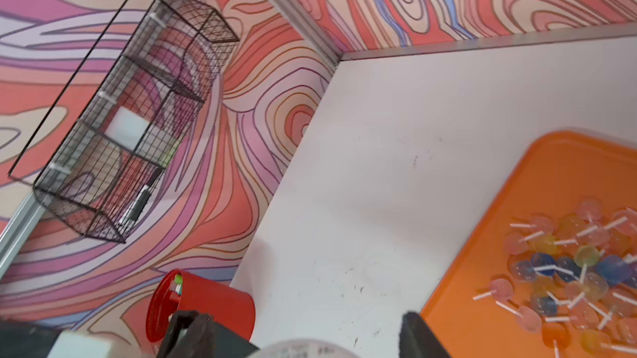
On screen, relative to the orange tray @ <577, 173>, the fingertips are lower.
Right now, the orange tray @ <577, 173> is 418mm from the gripper tips.
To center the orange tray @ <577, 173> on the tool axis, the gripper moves 300mm to the right and 116mm down.
